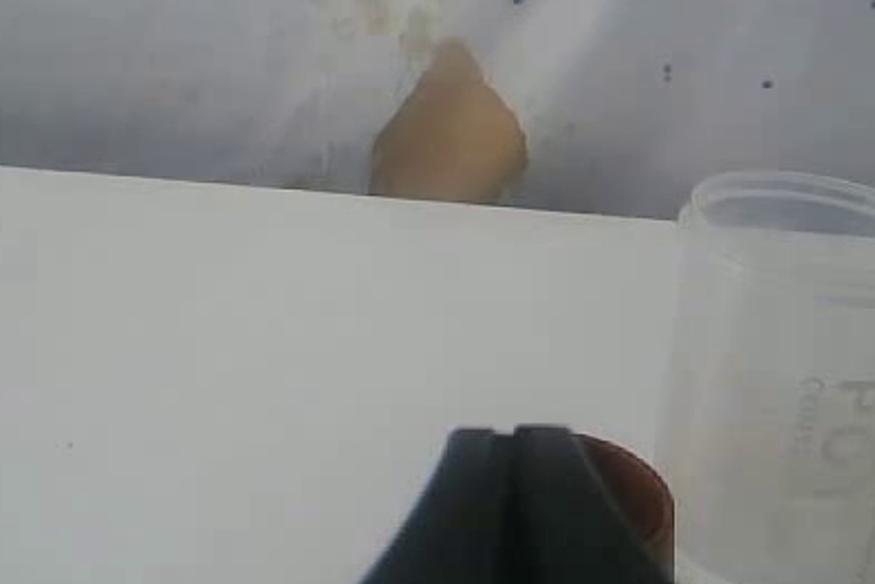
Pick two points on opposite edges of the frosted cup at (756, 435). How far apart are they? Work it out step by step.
True span ≈ 16.9 cm
Endpoints: (715, 573), (834, 181)
Span in pixels = sqrt((834 - 715)^2 + (573 - 181)^2) = 410 px
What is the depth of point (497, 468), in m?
0.10
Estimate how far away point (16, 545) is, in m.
0.42
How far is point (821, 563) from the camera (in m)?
0.42
